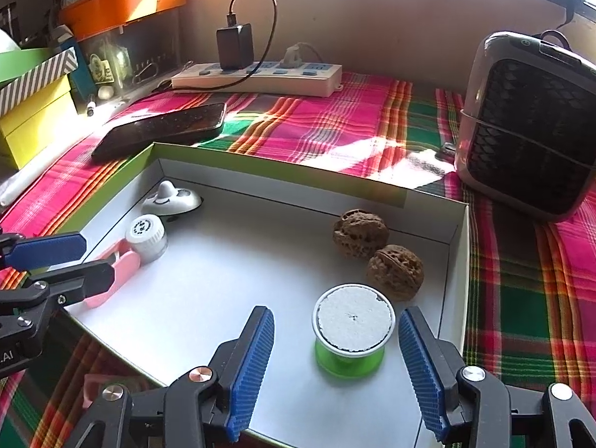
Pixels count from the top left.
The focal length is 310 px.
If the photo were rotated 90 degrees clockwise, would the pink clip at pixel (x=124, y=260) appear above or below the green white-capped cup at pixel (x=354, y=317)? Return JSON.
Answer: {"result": "above"}
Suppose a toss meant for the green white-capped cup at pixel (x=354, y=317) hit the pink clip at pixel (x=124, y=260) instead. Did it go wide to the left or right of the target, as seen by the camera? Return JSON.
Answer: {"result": "left"}
